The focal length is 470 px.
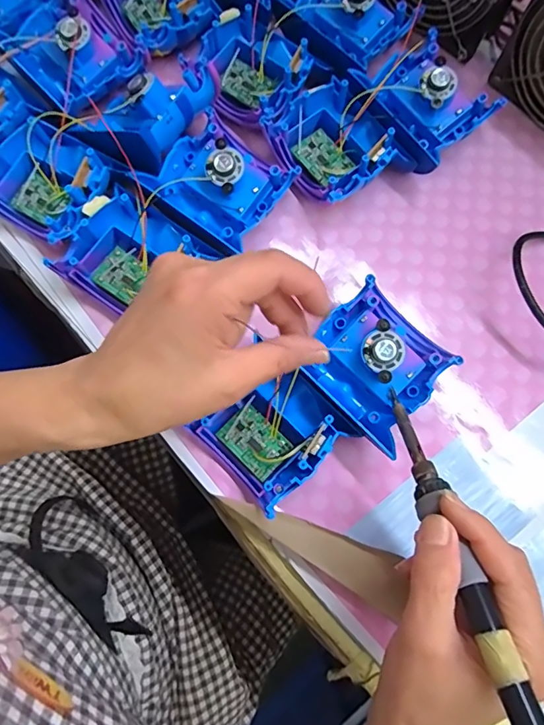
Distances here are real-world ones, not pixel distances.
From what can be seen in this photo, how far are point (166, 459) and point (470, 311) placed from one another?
33.6 centimetres

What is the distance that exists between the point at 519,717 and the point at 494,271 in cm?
27.5

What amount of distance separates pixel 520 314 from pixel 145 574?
391 millimetres

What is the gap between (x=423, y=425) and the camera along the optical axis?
0.323 metres

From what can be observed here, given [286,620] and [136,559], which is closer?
[136,559]

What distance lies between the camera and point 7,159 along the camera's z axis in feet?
1.082

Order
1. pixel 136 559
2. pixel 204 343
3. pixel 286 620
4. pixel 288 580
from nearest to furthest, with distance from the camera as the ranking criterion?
pixel 204 343 → pixel 288 580 → pixel 136 559 → pixel 286 620

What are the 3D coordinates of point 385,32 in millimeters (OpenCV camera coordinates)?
(89, -259, 369)

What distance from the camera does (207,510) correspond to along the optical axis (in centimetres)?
56.8

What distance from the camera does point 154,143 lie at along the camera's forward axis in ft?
1.037

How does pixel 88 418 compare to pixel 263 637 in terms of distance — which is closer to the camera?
pixel 88 418

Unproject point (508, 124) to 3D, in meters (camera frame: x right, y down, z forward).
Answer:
(0.190, -0.192, 0.378)

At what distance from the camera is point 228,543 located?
53.5 cm

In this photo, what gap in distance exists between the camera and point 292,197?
14.15 inches

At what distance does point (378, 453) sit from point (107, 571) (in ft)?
0.819

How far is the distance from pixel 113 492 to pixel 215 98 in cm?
36.9

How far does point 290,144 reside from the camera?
0.353 m

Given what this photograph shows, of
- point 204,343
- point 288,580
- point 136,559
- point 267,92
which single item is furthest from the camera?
point 136,559

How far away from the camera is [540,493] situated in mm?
313

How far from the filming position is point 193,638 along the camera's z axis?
443mm

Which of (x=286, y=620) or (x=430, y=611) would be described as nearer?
(x=430, y=611)

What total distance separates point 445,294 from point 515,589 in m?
0.205

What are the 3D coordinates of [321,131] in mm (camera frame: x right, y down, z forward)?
(37, -173, 352)
